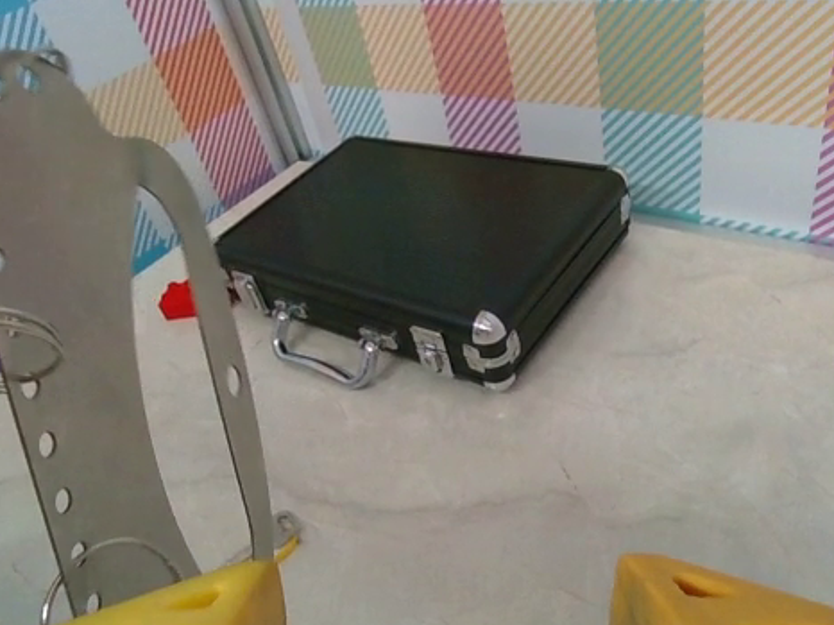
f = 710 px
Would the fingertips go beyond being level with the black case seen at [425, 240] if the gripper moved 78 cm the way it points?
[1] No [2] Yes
[2] Yes
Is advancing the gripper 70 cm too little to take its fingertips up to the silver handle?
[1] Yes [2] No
[2] No
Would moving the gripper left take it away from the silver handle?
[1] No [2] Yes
[1] No
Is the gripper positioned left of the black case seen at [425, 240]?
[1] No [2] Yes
[1] No
